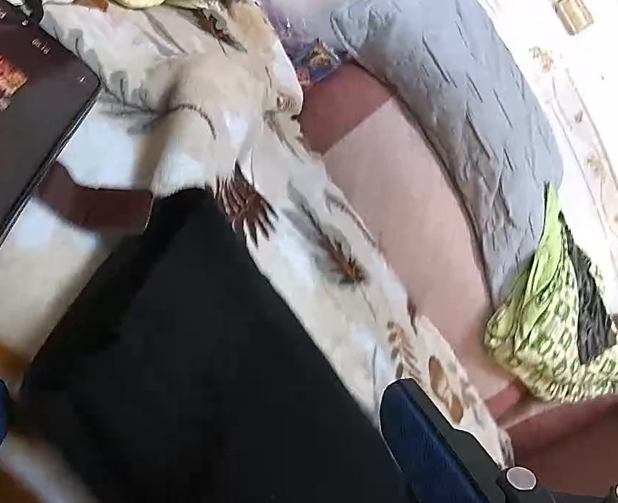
Distance (the spot at pixel (491, 100), the spot at pixel (131, 215)) (centimetres): 72.8
depth order the spot at pixel (201, 1) vs the spot at pixel (520, 448) - farther: spot at pixel (520, 448)
distance camera to the spot at pixel (407, 162) (centimetres): 73.1
depth order the spot at pixel (131, 215) vs the spot at pixel (488, 334) - farther: spot at pixel (488, 334)
the spot at pixel (491, 100) camera range (centimetres): 71.1
